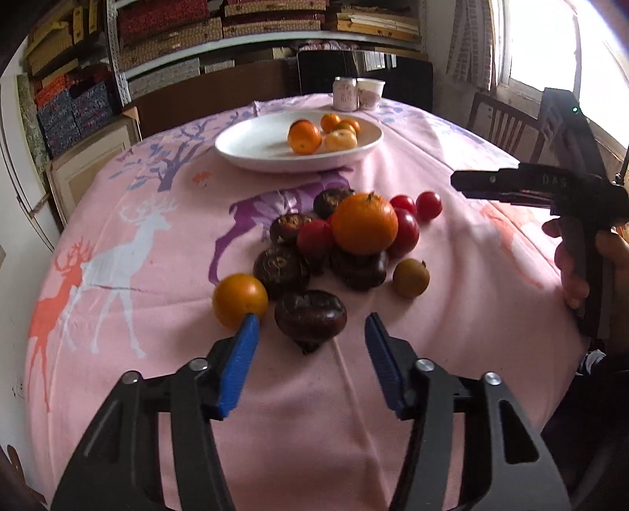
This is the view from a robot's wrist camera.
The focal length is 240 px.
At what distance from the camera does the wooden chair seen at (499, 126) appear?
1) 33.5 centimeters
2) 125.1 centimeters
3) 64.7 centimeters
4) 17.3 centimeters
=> 3) 64.7 centimeters
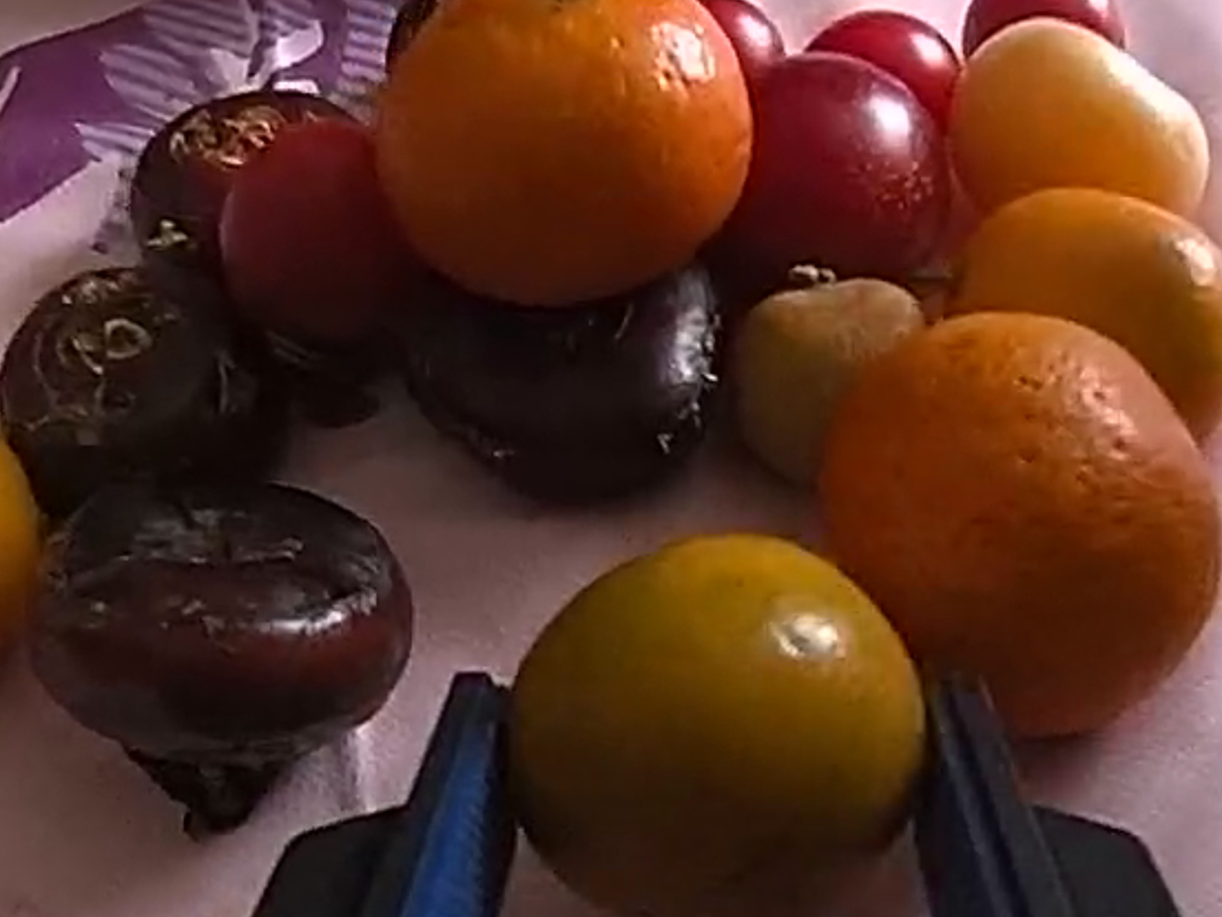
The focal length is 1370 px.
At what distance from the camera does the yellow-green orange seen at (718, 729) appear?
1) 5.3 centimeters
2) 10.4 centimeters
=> 2) 10.4 centimeters
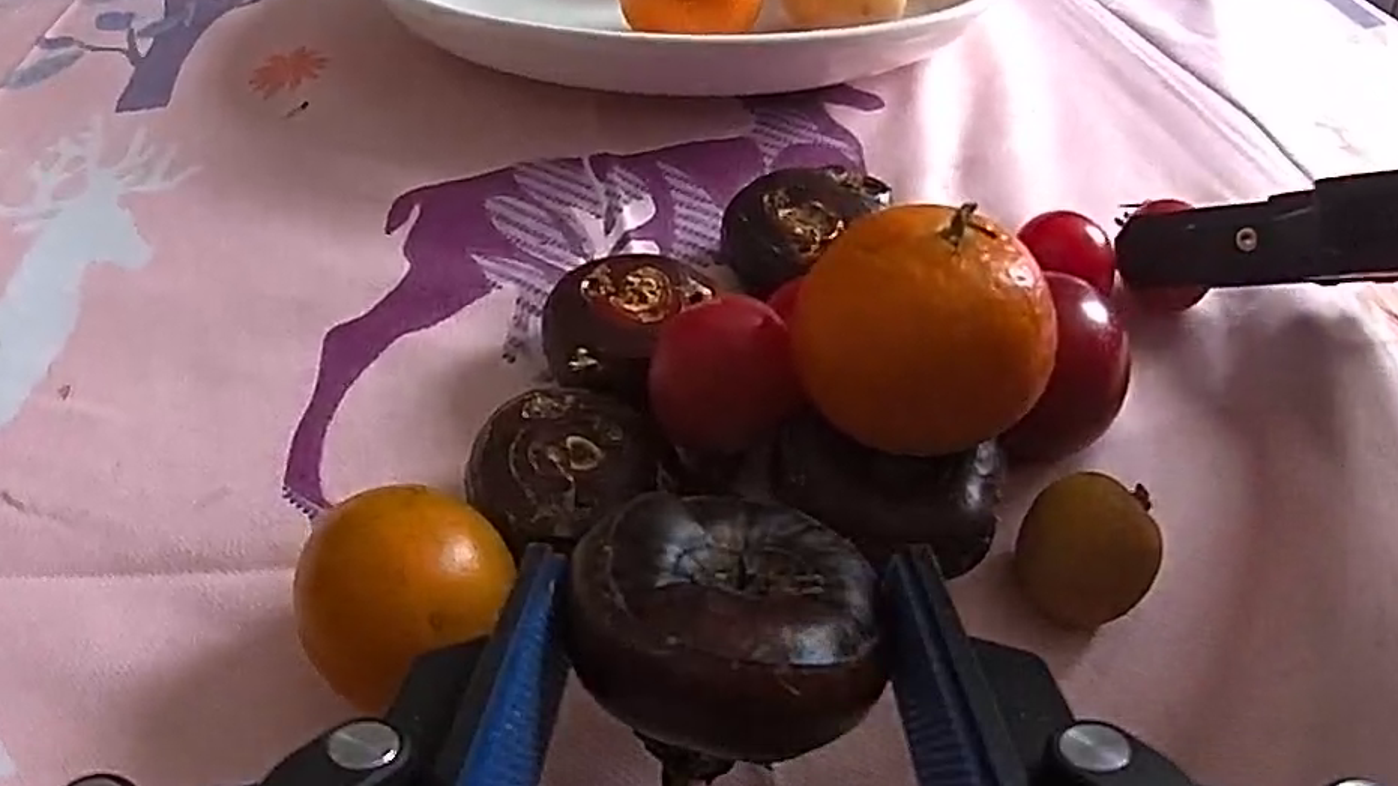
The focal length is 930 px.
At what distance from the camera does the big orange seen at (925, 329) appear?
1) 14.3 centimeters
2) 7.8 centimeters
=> 1) 14.3 centimeters
